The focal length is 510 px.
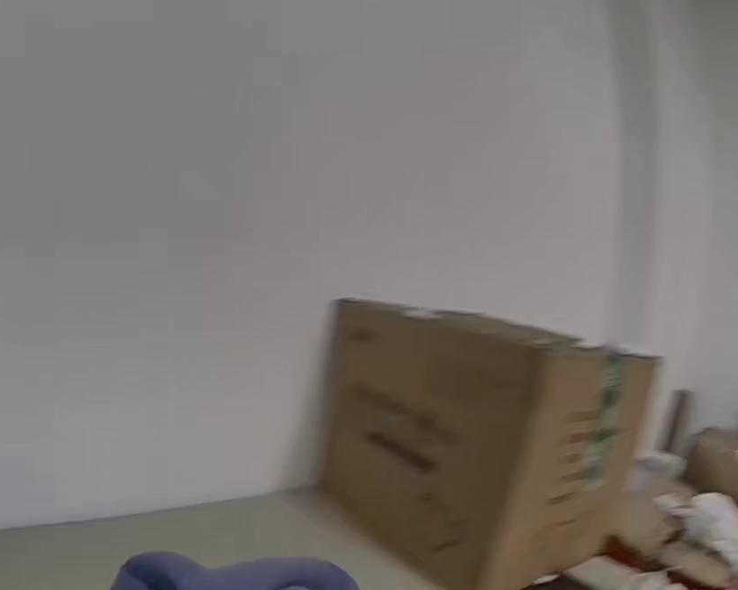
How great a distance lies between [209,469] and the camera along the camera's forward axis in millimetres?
1099

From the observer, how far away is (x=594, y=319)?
2123 millimetres

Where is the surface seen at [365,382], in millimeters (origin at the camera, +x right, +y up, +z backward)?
(-5, -204, -1191)

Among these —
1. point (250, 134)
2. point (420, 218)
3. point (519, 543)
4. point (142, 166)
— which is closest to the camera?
point (519, 543)

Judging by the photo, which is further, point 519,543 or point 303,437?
point 303,437

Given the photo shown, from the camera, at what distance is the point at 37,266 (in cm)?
84.4

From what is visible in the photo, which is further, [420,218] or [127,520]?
[420,218]

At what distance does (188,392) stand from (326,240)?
1.632 feet

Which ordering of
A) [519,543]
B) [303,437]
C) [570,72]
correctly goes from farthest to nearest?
1. [570,72]
2. [303,437]
3. [519,543]

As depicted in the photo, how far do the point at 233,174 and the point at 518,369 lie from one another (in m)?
0.709

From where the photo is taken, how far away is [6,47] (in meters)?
0.773

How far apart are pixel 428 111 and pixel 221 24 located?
61.8 cm

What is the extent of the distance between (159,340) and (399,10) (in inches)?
44.08

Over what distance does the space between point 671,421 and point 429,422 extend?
2.245 m

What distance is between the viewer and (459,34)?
1.492 m

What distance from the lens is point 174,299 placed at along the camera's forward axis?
40.39 inches

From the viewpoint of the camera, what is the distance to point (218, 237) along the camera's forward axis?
1.082 meters

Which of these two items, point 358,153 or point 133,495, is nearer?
point 133,495

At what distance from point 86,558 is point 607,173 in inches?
90.39

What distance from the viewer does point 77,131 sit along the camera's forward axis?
0.878m

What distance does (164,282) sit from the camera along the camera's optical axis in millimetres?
1011

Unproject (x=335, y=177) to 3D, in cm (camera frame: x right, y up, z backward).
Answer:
(-7.2, 29.1, -126.0)

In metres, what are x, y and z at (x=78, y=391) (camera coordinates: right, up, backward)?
(-0.587, -0.180, -0.902)
